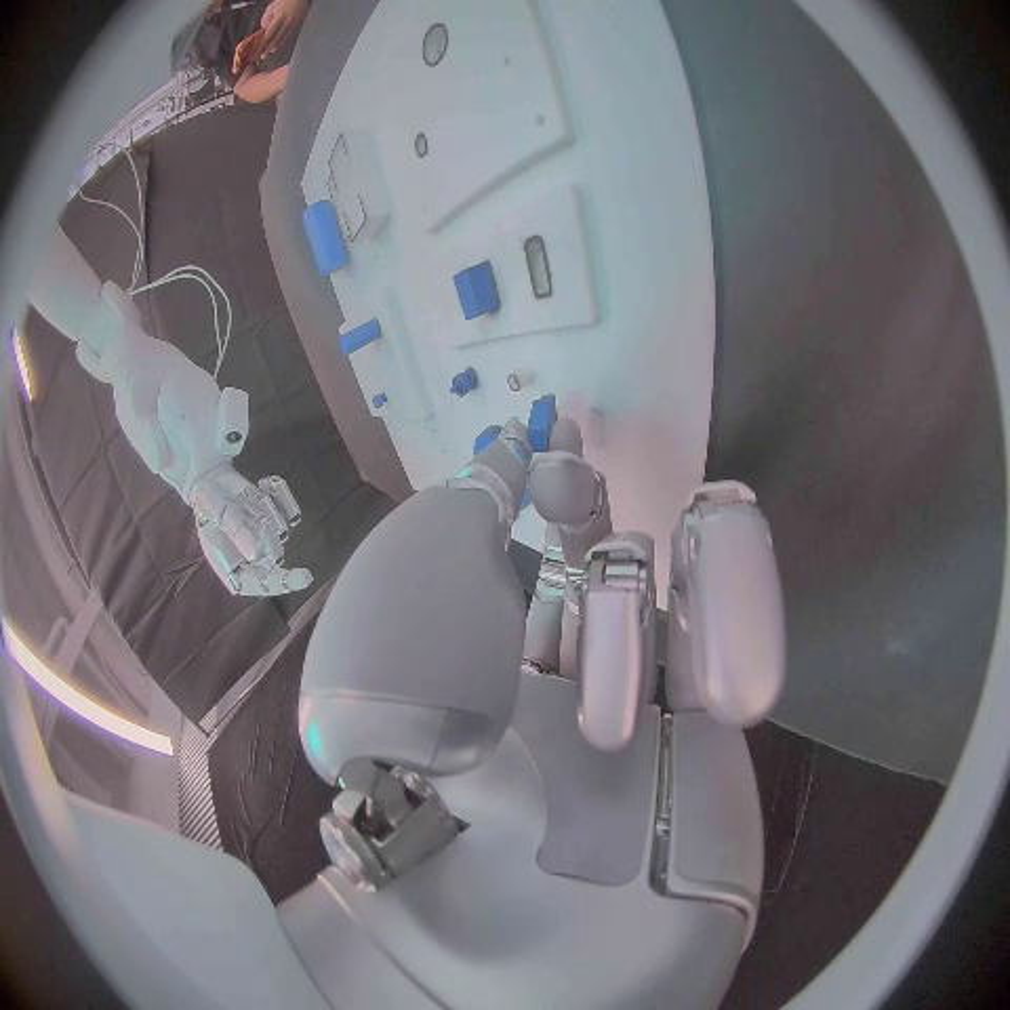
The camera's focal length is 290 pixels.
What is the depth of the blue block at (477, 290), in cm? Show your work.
Physical size ≈ 2.0 cm
Endpoints: (471, 268), (484, 312)
Size in the image = √((484 - 471)² + (312 - 268)²) = 46 px
Distance from the camera = focal length × physical size / size in the image = 290 × 2.0 / 46 = 12.6 cm
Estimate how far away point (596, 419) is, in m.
0.146
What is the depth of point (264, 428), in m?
0.774
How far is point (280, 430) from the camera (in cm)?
83.2
